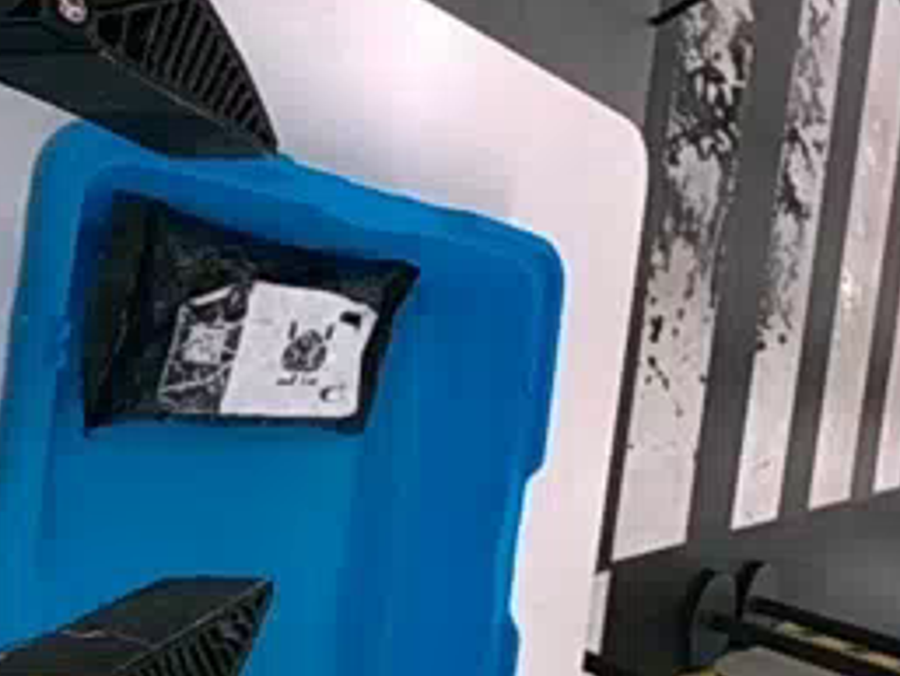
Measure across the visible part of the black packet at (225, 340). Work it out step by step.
Real size ≈ 12.4 cm
Opposite edges: (87, 306), (376, 378)
Size in the image = sqrt((376 - 87)^2 + (378 - 306)^2) = 298 px
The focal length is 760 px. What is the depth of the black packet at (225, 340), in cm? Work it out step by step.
Distance from the camera = focal length * real size / size in the image = 760 * 12.4 / 298 = 31.6 cm
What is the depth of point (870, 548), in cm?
398.7
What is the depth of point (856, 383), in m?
3.486
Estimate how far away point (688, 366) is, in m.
2.222
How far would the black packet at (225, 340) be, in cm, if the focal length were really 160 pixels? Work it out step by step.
Distance from the camera = focal length * real size / size in the image = 160 * 12.4 / 298 = 6.7 cm
